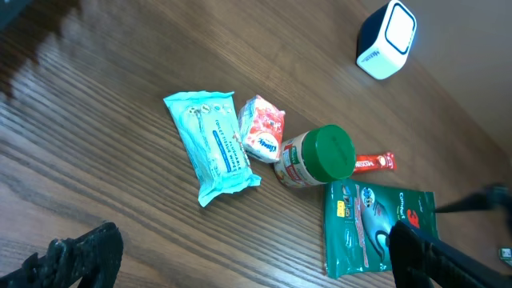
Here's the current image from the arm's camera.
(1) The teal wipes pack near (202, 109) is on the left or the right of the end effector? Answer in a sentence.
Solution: In the photo, the teal wipes pack is found to the left of the gripper.
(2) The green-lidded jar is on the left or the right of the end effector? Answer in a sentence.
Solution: In the photo, the green-lidded jar is found to the right of the gripper.
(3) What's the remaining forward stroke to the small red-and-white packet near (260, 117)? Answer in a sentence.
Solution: The along-axis distance from the fingertips to the small red-and-white packet near (260, 117) works out to 229 mm.
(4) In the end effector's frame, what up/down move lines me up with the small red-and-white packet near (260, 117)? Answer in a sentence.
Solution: For the arm to point straight at the small red-and-white packet near (260, 117), its up/down shift in gripper coordinates is 37 mm down.
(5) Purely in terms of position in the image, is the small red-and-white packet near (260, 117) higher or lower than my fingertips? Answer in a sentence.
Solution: The small red-and-white packet near (260, 117) is higher in the image.
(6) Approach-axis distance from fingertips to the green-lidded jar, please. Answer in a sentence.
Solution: Ignoring sideways offset, the green-lidded jar is ahead of the fingertips along the tool axis by 179 mm.
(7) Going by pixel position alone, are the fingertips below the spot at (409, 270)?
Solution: No.
